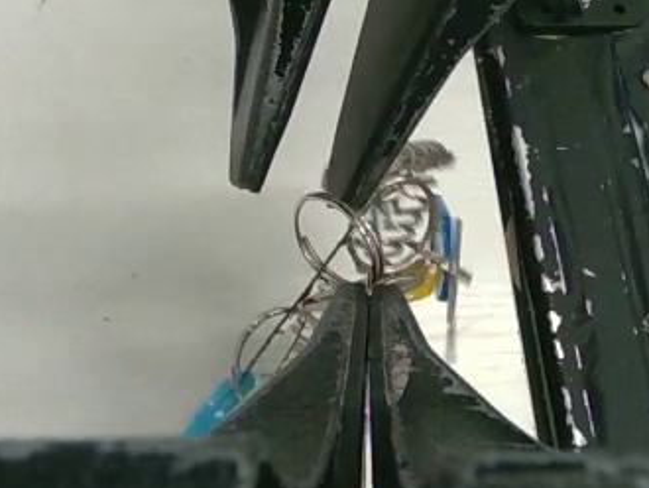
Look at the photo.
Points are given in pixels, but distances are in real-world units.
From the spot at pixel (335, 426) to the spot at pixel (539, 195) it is 28.5 cm.
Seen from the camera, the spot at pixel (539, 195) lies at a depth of 34.8 cm.
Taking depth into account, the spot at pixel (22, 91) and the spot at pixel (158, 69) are 5.9 cm apart.
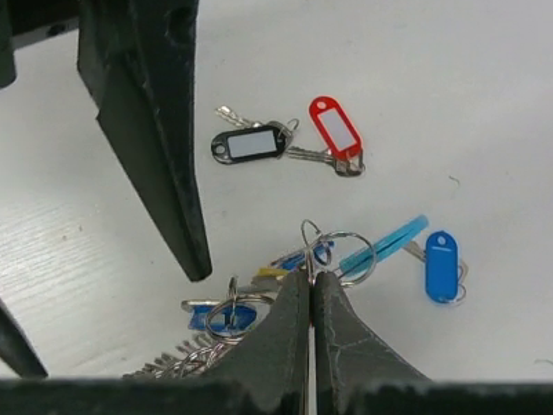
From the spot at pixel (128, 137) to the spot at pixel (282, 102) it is 22.2 cm.
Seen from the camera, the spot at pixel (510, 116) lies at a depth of 38.3 cm.
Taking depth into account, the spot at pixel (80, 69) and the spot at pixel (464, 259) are 27.1 cm apart.
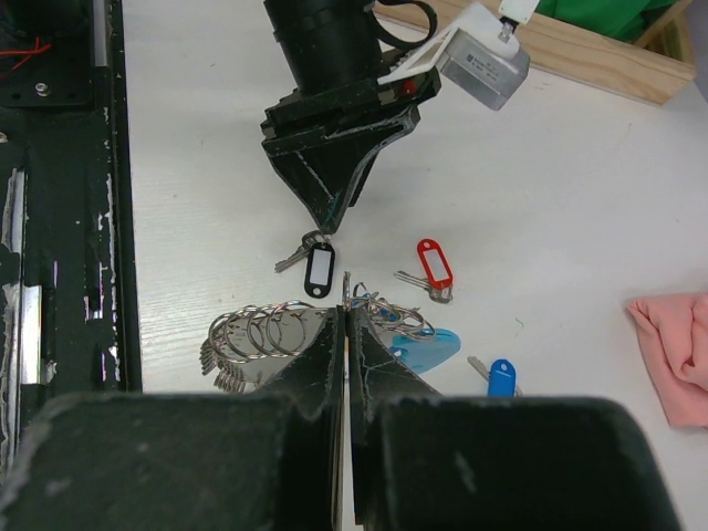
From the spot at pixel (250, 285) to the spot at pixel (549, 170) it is 33.1 cm.
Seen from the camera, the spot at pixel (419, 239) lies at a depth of 38.8 cm.
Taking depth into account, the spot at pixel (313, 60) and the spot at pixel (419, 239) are 19.2 cm apart.
